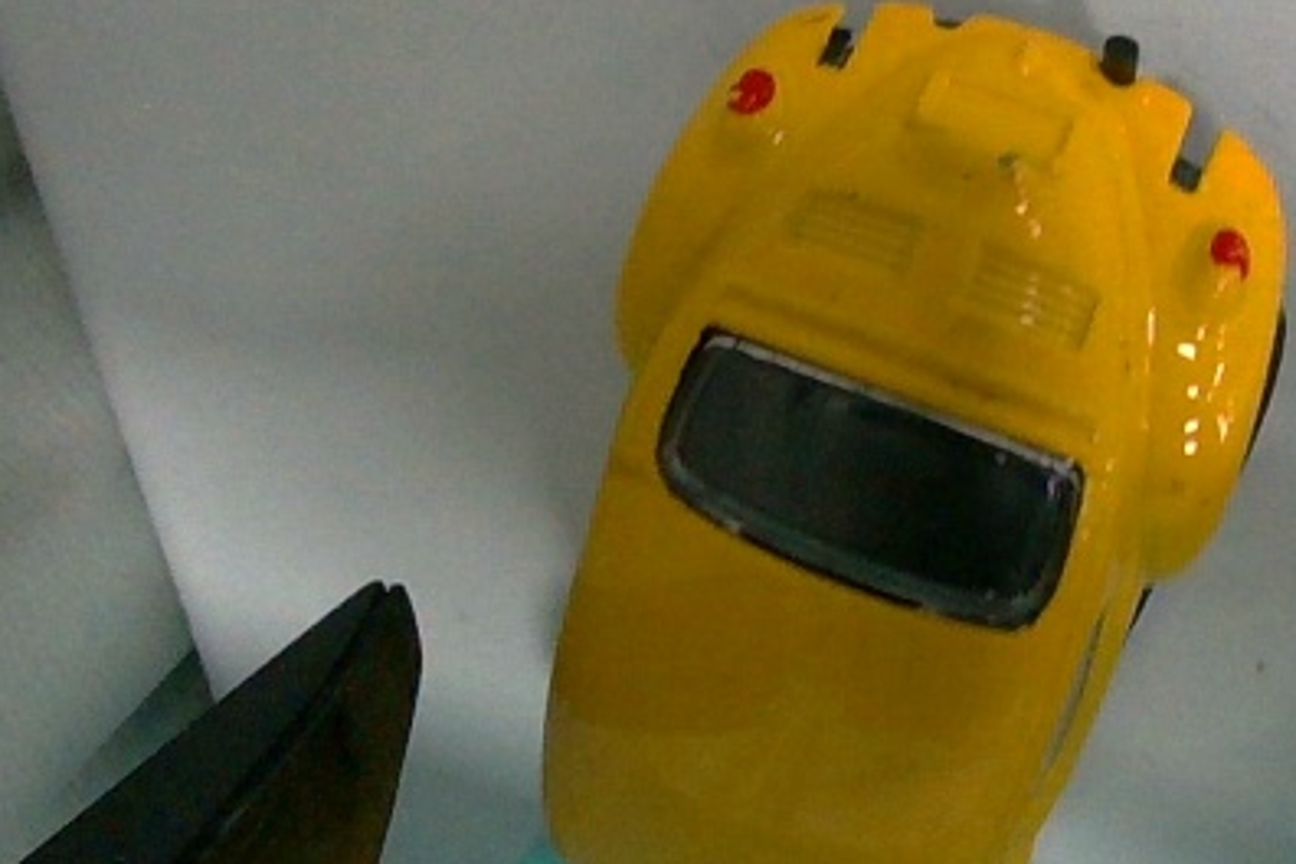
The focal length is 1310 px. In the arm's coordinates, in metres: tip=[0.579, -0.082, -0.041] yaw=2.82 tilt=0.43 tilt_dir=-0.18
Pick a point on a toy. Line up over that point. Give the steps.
Toy: pixel (908, 525)
Where the gripper would land: (918, 591)
Offset right in the image ~ 0.003 m
Offset up in the image ~ 0.021 m
Image right, in the arm's axes = (cos(yaw), sin(yaw)) = (cos(2.82), sin(2.82)) = (-0.949, 0.316)
Image up, in the arm's axes = (-sin(yaw), cos(yaw)) = (-0.316, -0.949)
Move = offset right * image right + offset up * image up = 0.003 * (-0.949, 0.316) + 0.021 * (-0.316, -0.949) = (-0.009, -0.019) m
Goal = tip + move = (0.579, -0.082) + (-0.009, -0.019) = (0.570, -0.101) m
Length of the move = sqrt((-0.009)**2 + (-0.019)**2) = 0.021 m
Lined up before moving (within 0.02 m)? 0.021 >= 0.02, so no
